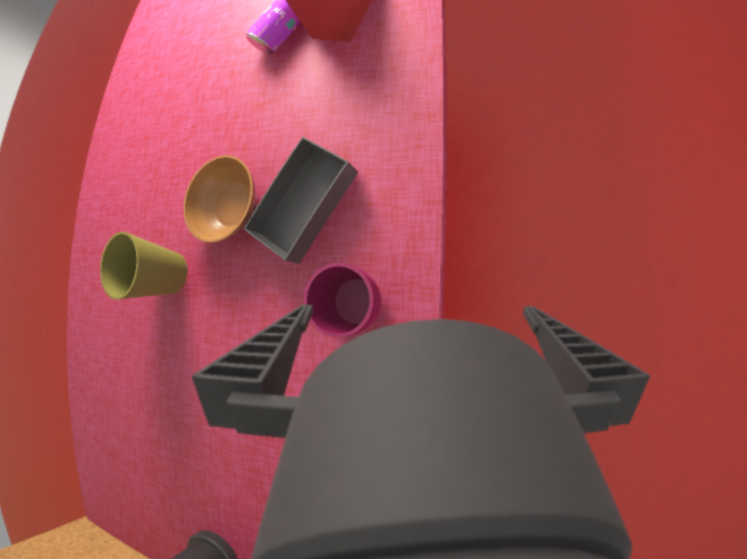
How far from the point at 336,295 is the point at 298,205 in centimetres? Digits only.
12.3
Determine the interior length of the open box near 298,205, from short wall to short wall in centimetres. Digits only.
12.7
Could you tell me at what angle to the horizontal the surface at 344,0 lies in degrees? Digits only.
90
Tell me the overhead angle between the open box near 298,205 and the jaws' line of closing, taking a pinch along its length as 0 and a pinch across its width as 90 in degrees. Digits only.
57
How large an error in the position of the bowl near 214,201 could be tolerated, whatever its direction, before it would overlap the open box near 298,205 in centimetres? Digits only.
0.5
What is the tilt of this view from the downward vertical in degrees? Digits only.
17
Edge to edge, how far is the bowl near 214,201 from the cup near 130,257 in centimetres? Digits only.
4.8
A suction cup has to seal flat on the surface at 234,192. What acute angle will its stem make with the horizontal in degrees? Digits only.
89
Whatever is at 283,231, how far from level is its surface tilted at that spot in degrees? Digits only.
0
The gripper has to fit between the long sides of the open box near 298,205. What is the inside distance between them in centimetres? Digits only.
6.8
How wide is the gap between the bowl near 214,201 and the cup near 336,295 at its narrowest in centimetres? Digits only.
12.6
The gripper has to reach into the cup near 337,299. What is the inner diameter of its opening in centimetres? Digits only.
6.6
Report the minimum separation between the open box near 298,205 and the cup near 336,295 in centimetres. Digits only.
5.0
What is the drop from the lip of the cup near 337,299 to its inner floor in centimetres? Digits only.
5.9
